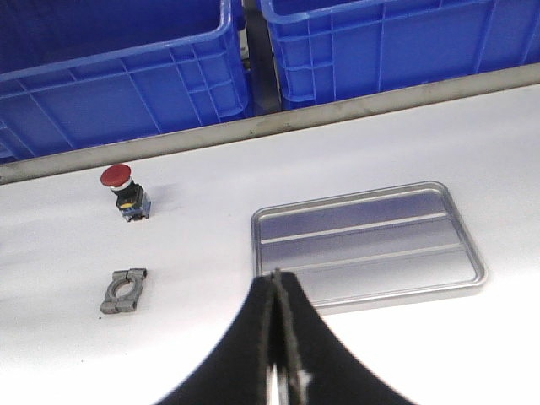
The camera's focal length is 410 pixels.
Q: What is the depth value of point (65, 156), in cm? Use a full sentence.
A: The z-distance from the camera to point (65, 156) is 64.2 cm.
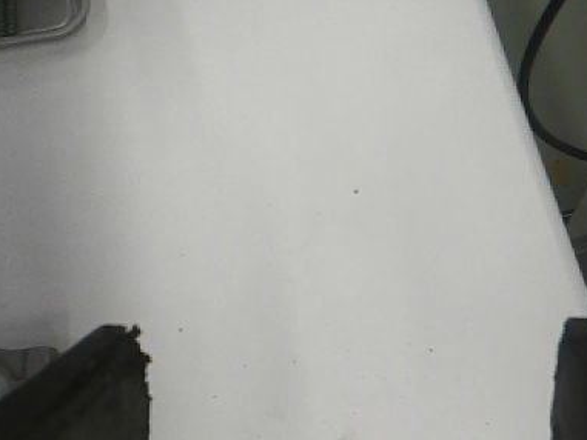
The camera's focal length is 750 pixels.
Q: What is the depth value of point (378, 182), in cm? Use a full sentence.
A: The z-distance from the camera to point (378, 182) is 31.9 cm.
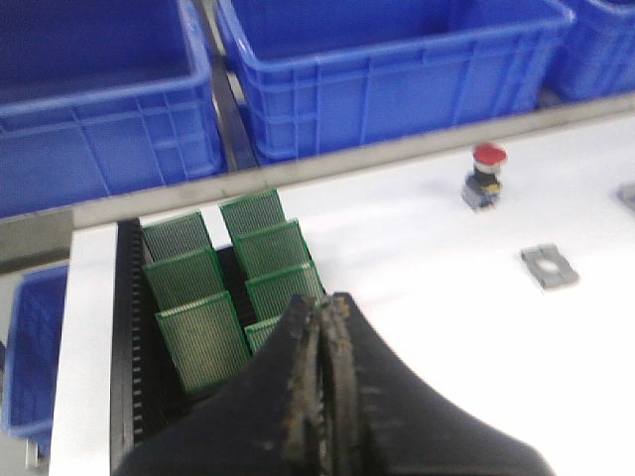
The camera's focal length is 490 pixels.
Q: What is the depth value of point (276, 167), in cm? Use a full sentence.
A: The z-distance from the camera to point (276, 167) is 62.9 cm.
